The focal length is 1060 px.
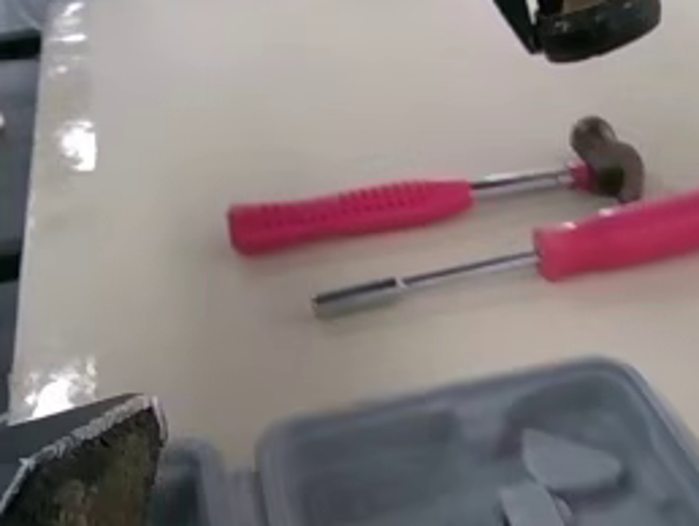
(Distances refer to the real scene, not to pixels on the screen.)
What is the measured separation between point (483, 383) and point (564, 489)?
0.141 ft

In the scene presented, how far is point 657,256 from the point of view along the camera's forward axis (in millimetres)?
400

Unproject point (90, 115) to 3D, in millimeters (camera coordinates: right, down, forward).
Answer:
(-136, -76, 582)

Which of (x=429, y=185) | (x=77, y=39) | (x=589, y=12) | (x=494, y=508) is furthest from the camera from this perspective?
(x=77, y=39)

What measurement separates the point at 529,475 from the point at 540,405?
2.7 cm

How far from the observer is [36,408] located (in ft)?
1.211

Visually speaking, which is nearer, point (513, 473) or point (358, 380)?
point (513, 473)

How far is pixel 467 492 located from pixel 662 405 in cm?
6.5

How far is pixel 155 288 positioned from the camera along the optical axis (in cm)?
42.8

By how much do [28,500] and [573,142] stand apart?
16.69 inches

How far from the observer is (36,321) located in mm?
421

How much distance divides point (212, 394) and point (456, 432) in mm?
92

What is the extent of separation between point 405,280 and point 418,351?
0.039m

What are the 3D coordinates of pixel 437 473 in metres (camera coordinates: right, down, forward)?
(0.025, 0.061, 0.306)

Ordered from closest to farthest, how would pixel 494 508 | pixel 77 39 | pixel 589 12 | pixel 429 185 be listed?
pixel 494 508, pixel 589 12, pixel 429 185, pixel 77 39

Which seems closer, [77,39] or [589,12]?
[589,12]

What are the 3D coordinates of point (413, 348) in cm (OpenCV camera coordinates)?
(2.2, 3.1, 37.4)

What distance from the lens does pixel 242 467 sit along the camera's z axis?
0.303 metres

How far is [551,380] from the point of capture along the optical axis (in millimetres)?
318

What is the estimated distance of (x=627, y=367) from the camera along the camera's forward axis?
1.052 ft

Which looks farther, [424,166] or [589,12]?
[424,166]

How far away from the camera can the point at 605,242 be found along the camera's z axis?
0.394m

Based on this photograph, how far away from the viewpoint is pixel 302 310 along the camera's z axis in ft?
1.321
